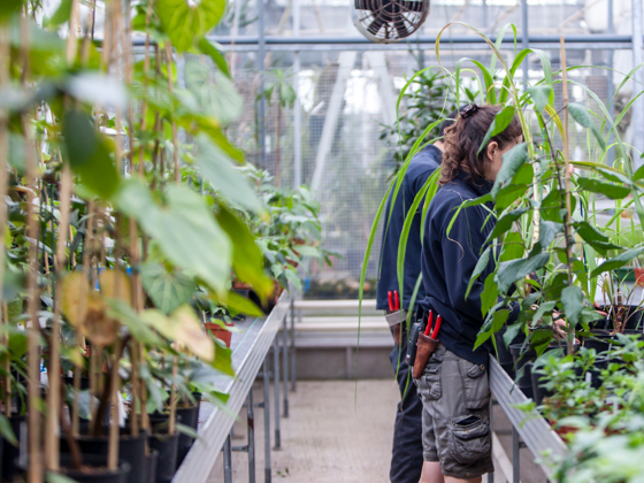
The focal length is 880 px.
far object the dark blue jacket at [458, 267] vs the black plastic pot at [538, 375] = the dark blue jacket
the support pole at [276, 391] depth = 4.9 metres
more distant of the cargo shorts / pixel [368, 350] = pixel [368, 350]
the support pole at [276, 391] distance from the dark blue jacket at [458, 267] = 2.2 metres
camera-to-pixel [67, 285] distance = 1.8 metres
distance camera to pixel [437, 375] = 3.3 metres
